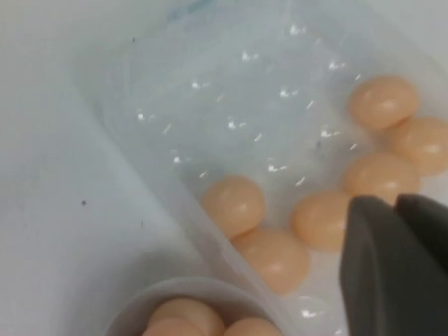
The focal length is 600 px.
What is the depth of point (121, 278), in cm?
41.9
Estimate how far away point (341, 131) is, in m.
0.487
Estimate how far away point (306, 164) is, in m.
0.470
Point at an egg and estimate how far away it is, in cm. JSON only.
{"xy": [386, 99], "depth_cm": 46.7}
